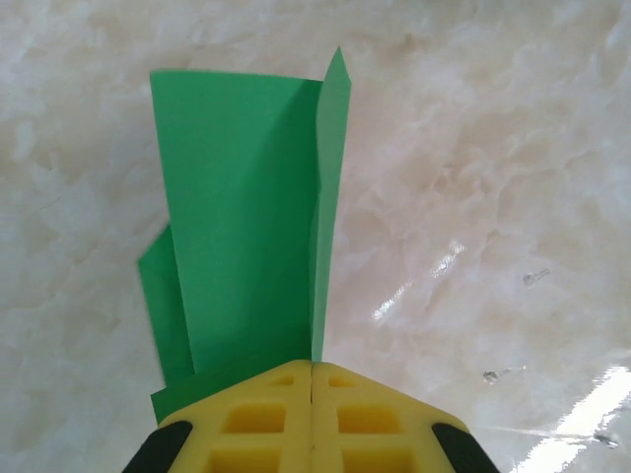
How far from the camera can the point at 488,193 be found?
209 mm

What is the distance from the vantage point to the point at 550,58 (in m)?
0.22

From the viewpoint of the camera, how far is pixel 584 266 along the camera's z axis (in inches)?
7.74

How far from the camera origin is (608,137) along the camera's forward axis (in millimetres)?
209

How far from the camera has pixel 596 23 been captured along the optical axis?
8.82 inches

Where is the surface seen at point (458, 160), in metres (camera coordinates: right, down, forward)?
(0.083, -0.044, 0.214)

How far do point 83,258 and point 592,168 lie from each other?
287mm

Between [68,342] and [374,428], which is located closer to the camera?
[374,428]

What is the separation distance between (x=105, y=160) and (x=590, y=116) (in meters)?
0.28

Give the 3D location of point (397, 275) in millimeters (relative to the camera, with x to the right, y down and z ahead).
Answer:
(47, 19, 204)

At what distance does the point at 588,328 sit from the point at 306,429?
0.19 metres

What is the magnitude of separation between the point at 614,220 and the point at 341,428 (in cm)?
20.5

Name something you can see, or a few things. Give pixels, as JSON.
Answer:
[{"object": "paper plane", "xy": [246, 217]}]

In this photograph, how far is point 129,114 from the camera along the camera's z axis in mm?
238

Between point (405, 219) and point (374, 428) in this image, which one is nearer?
point (374, 428)

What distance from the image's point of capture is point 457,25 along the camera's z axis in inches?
9.11

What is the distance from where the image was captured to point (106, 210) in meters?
0.23

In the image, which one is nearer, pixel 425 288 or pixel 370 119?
pixel 425 288
